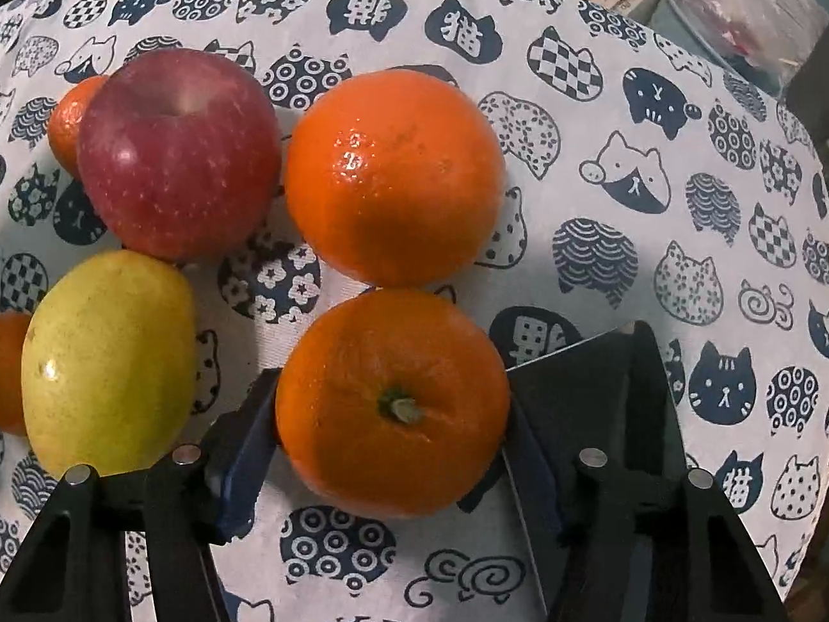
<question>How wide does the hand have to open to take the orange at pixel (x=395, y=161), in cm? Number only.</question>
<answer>6.1</answer>
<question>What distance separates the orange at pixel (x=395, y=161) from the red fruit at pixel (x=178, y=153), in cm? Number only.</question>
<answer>5.7</answer>
